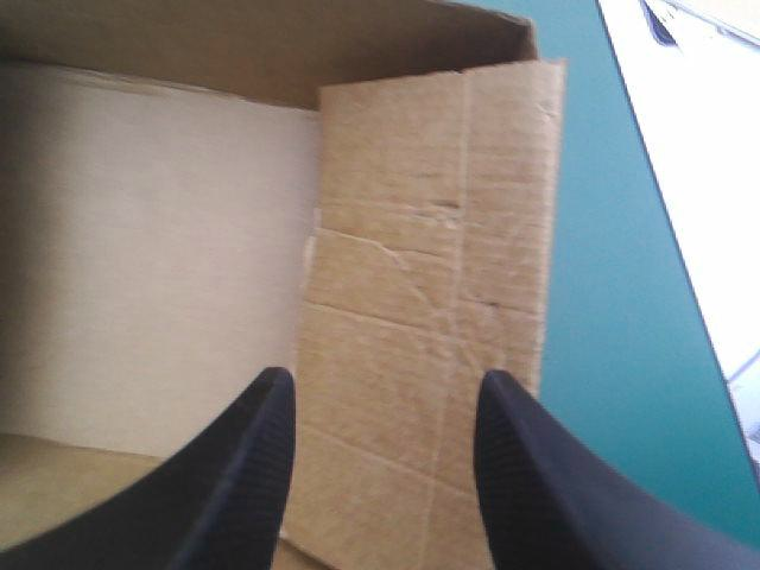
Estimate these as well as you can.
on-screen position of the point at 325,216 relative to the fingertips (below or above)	Above
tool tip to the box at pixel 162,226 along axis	16 cm
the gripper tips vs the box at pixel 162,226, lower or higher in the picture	Lower
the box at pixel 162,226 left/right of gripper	Left
